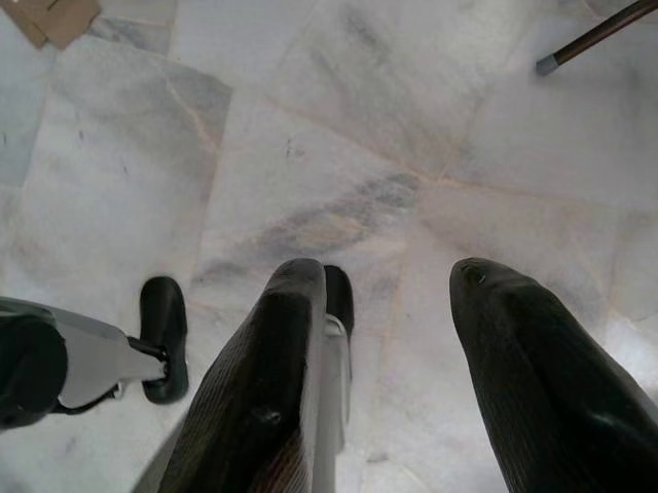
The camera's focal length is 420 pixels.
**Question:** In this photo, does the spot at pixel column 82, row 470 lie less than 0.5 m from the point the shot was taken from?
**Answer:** No

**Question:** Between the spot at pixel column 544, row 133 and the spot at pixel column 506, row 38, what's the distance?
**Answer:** 0.163 m

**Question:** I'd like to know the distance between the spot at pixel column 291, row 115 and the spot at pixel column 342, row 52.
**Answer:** 0.131 m

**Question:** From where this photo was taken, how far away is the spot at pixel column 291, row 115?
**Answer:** 0.675 m

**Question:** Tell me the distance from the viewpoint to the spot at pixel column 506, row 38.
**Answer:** 0.655 m

